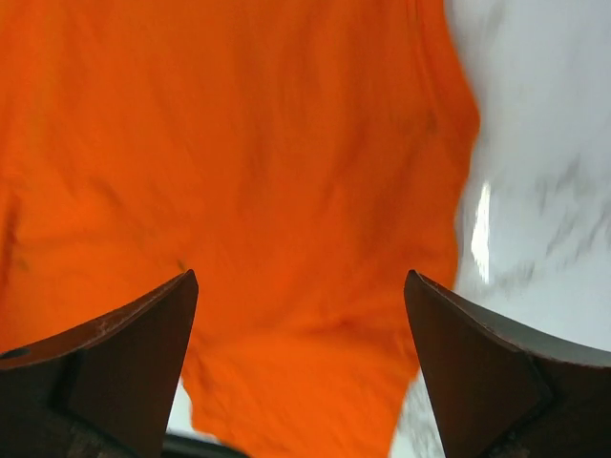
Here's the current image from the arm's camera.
Follow the gripper's pointing line: does it get within 19 mm of the orange cloth at (274,147)? (yes/no)

no

The orange cloth at (274,147) — how far ahead of the fingertips along the approach axis? Answer in millimetres.

125 mm

